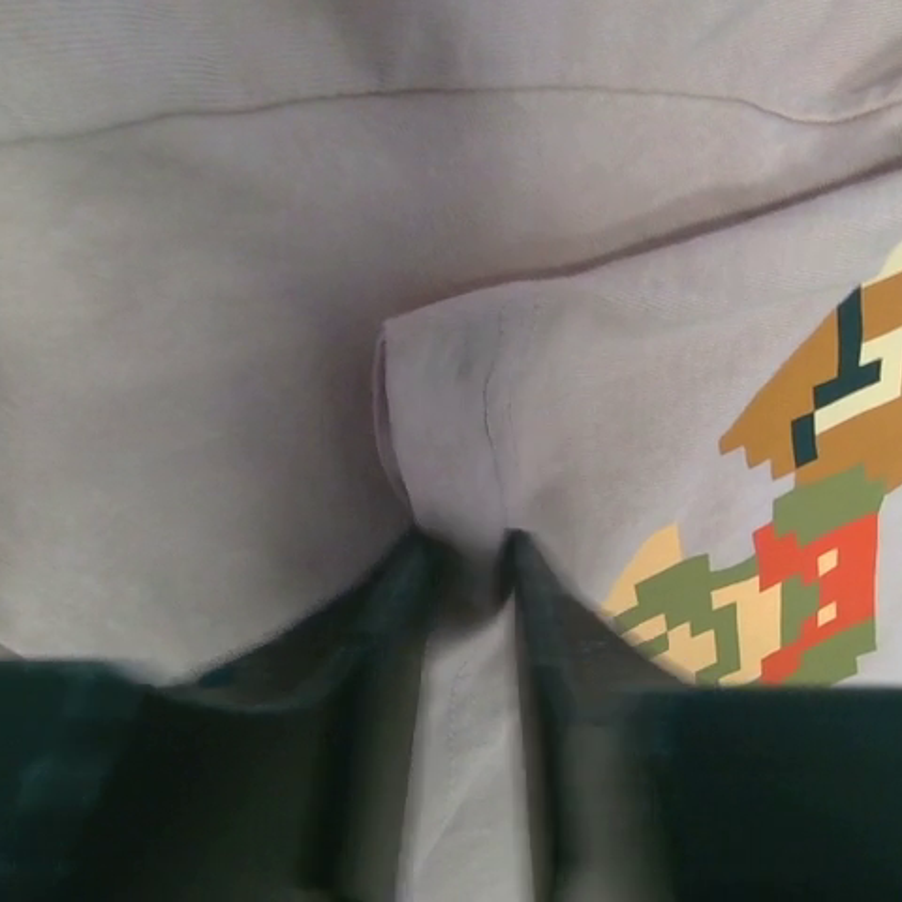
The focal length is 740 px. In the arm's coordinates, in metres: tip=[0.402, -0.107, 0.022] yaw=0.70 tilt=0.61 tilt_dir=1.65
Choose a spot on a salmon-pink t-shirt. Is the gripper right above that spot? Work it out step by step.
Salmon-pink t-shirt: at (186, 339)
Going straight down, the gripper lands at: (471, 543)
Error right in the image ~ -0.048 m
Error up in the image ~ 0.046 m
Image right, in the arm's axes = (cos(yaw), sin(yaw)) = (cos(0.70), sin(0.70)) = (0.765, 0.644)
Image up, in the arm's axes = (-sin(yaw), cos(yaw)) = (-0.644, 0.765)
Move = error right * image right + error up * image up = -0.048 * (0.765, 0.644) + 0.046 * (-0.644, 0.765) = (-0.066, 0.004) m
Goal = tip + move = (0.402, -0.107) + (-0.066, 0.004) = (0.336, -0.103) m
Distance to move = sqrt((-0.066)**2 + 0.004**2) = 0.066 m
Lined up (within 0.02 m)? 0.066 >= 0.02, so no
